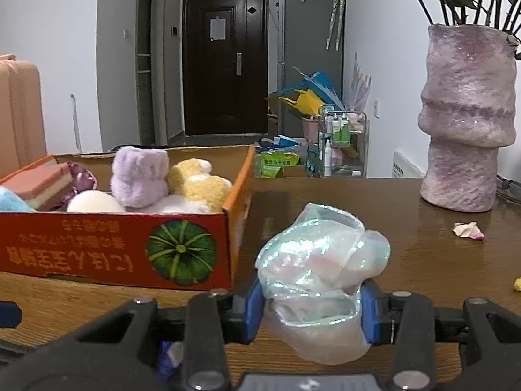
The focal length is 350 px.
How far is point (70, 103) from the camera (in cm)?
232.4
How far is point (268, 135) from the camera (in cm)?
466.8
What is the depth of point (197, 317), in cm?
8.1
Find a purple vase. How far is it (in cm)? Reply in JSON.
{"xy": [467, 114], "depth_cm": 38.5}
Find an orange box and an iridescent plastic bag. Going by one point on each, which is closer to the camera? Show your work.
Orange box: pixel (100, 247), depth ≈ 25.0 cm
Iridescent plastic bag: pixel (313, 268), depth ≈ 12.5 cm
Comparison: 12.5 < 25.0
Answer: iridescent plastic bag
